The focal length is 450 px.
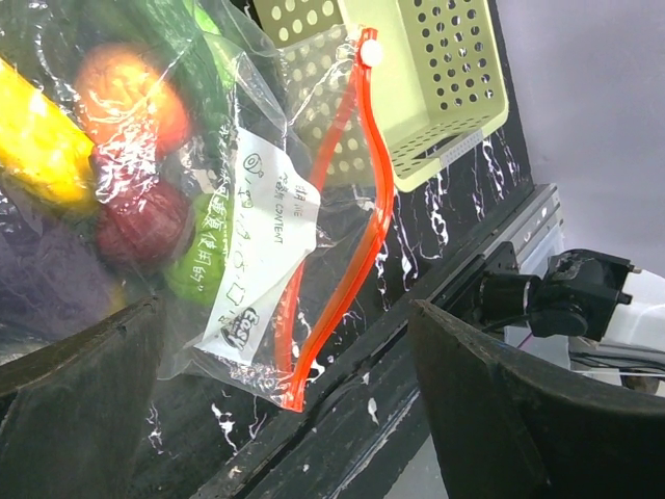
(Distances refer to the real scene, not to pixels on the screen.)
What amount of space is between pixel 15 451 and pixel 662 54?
754mm

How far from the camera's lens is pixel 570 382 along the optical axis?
0.083m

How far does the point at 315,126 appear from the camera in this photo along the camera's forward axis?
270 millimetres

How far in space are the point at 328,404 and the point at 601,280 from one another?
0.297 m

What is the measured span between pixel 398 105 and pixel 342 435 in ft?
1.049

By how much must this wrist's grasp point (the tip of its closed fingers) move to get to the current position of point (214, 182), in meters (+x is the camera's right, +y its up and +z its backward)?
(-0.043, 0.053, -0.072)

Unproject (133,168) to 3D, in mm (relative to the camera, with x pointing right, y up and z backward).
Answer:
(-94, 38, -204)

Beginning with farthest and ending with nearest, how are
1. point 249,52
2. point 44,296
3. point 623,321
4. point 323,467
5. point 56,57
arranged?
1. point 623,321
2. point 323,467
3. point 249,52
4. point 56,57
5. point 44,296

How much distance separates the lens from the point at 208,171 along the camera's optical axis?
0.723ft

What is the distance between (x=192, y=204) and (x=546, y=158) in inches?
26.56

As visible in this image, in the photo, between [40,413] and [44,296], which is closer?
[40,413]

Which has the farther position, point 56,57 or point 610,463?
point 56,57

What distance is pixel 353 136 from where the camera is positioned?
0.271 m

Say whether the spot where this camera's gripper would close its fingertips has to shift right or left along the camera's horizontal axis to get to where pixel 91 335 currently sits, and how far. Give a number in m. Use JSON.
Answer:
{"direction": "left", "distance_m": 0.041}

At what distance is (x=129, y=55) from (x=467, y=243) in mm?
449

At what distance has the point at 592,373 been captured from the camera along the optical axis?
796 millimetres

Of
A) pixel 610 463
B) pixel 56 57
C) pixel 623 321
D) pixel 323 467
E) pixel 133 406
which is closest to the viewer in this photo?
pixel 610 463

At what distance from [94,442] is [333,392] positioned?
1.047 feet

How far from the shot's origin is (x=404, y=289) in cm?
46.7

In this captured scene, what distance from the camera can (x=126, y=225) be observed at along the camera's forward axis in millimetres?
198

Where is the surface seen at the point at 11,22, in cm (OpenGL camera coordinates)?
(-14.8, 10.5, -19.4)

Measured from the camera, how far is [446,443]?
4.59 inches

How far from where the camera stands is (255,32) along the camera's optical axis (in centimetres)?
26.4

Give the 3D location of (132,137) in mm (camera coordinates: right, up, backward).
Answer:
(-96, 54, -207)

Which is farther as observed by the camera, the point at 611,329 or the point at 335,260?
the point at 611,329

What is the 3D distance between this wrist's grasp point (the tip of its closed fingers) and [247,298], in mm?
84

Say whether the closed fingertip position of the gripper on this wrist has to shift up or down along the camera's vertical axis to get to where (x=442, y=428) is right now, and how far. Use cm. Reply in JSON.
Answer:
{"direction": "down", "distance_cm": 2.7}
